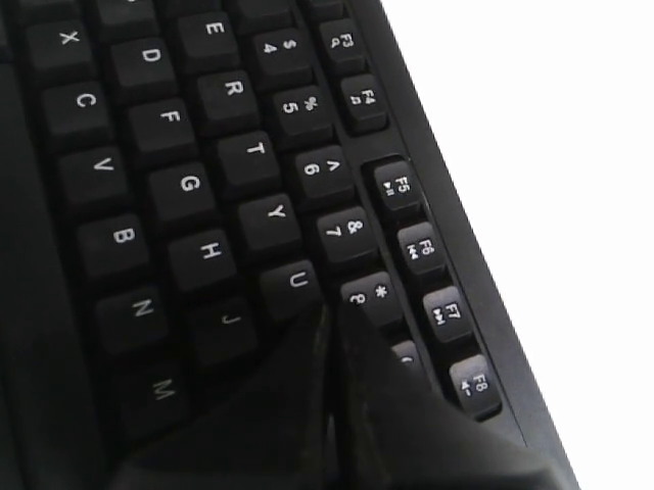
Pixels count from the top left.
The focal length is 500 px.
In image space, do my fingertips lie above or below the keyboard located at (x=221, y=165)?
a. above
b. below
b. below
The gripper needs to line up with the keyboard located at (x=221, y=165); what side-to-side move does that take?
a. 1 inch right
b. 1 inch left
b. 1 inch left
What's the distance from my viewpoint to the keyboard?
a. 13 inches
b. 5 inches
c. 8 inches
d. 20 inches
b. 5 inches
